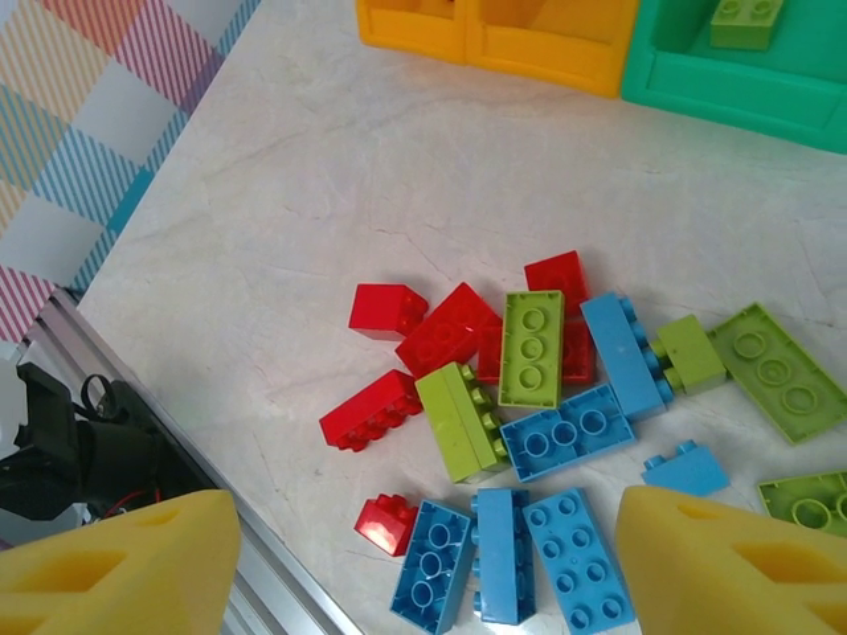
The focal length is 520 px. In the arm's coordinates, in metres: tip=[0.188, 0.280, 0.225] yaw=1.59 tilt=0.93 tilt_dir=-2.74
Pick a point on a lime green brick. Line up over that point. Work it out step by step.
Lime green brick: pixel (531, 363)
Spot straight below the gripper: (609, 522)
Gap right in the picture ≈ -0.026 m
Gap up in the picture ≈ 0.083 m
Picture right, in the arm's axes = (cos(yaw), sin(yaw)) = (cos(1.59), sin(1.59)) = (-0.019, 1.000)
Picture up, in the arm's axes = (-sin(yaw), cos(yaw)) = (-1.000, -0.019)
Move = gap right × picture right + gap up × picture up = -0.026 × (-0.019, 1.000) + 0.083 × (-1.000, -0.019) = (-0.083, -0.028) m
Target = tip + move = (0.188, 0.280) + (-0.083, -0.028) = (0.105, 0.252) m
Length of the move = √((-0.083)² + (-0.028)²) = 0.088 m
Lined up before moving (within 0.02 m)? 0.088 ≥ 0.02, so no
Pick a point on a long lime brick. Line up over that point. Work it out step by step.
Long lime brick: pixel (769, 364)
Spot straight below the gripper: (609, 522)
Gap right in the picture ≈ 0.085 m
Gap up in the picture ≈ 0.070 m
Picture right, in the arm's axes = (cos(yaw), sin(yaw)) = (cos(1.59), sin(1.59)) = (-0.019, 1.000)
Picture up, in the arm's axes = (-sin(yaw), cos(yaw)) = (-1.000, -0.019)
Move = gap right × picture right + gap up × picture up = 0.085 × (-0.019, 1.000) + 0.070 × (-1.000, -0.019) = (-0.072, 0.084) m
Target = tip + move = (0.188, 0.280) + (-0.072, 0.084) = (0.116, 0.364) m
Length of the move = √((-0.072)² + 0.084²) = 0.111 m
Lined up before moving (within 0.02 m)? 0.111 ≥ 0.02, so no
